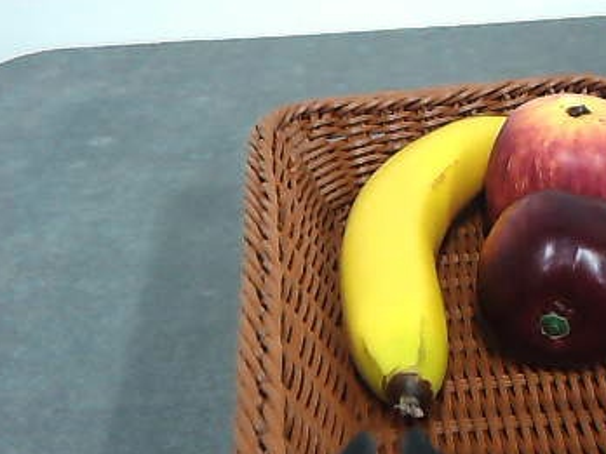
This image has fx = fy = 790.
Please report the distance between the lens and the banana at [397, 247]. In cm, please. Roughly is fine. It's about 30 cm away.
Now determine: the dark maroon fruit at [563, 277] or the red apple at [568, 152], which is farther from the camera? The red apple is deeper.
Can you tell if the surface at [307, 94] is closer to the camera than the surface at [392, 167]? Return a boolean. false
